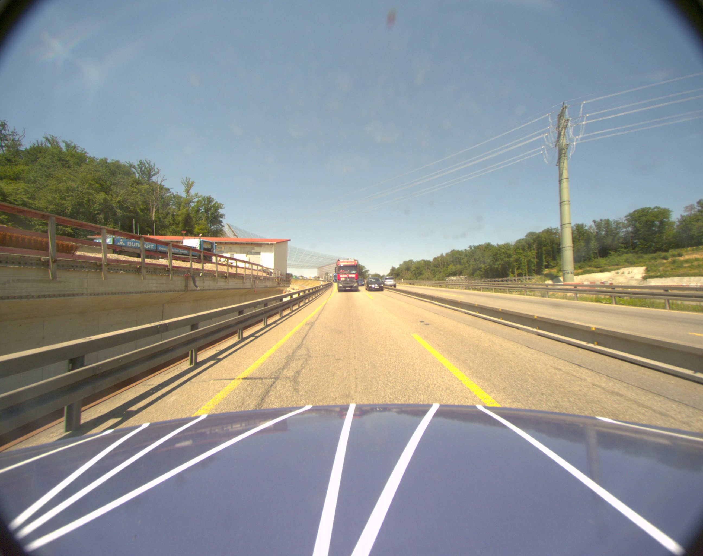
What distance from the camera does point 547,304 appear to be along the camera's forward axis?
13157mm

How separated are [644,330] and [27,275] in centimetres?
1699

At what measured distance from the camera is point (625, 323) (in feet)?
26.3

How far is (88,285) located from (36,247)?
5.29 feet

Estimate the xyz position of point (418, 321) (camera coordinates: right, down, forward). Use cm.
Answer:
(244, 152, 911)

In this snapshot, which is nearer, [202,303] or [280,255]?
[202,303]

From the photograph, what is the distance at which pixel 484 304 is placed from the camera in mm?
14143

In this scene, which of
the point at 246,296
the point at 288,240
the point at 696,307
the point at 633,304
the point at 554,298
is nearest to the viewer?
the point at 696,307

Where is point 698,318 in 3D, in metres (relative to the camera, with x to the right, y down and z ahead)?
(11.55, 1.27, 8.25)

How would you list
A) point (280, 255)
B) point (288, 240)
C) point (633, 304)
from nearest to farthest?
point (633, 304)
point (280, 255)
point (288, 240)

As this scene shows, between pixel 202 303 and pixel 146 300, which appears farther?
pixel 202 303

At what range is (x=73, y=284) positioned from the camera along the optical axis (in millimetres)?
7723

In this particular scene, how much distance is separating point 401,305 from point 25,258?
1410cm

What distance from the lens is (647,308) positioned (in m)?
11.0

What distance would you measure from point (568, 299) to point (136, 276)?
74.4 ft

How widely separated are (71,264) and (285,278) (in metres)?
29.8

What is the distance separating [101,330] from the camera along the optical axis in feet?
32.0

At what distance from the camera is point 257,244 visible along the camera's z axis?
109ft

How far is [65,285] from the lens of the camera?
751cm

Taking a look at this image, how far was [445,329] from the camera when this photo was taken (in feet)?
25.4

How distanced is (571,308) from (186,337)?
15.0 meters

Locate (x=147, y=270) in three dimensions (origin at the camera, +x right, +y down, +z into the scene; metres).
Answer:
(-8.86, -0.46, 10.65)
